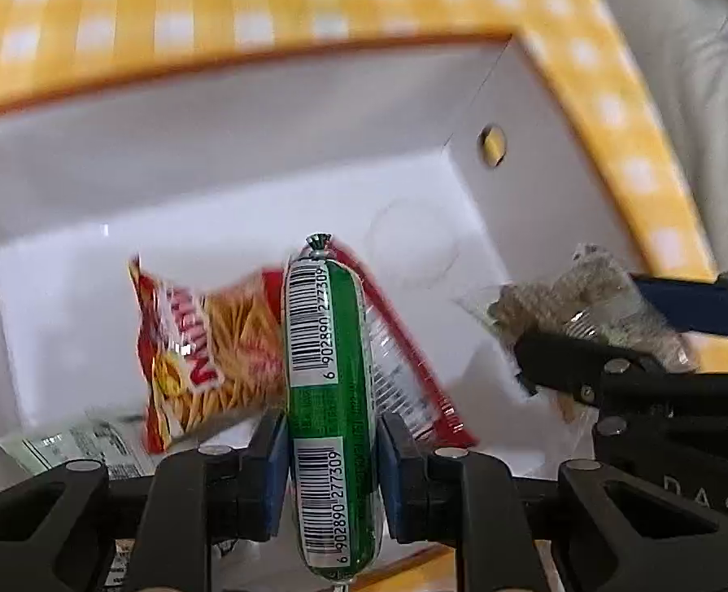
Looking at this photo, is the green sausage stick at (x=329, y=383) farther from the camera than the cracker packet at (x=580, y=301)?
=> no
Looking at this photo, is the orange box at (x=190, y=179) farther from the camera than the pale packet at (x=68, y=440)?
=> yes
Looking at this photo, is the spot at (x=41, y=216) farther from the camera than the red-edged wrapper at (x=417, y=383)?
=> yes
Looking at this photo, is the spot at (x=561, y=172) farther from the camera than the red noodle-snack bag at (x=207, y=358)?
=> yes
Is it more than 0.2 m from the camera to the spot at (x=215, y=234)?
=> yes
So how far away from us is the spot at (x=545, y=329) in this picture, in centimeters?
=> approx. 17.6 cm
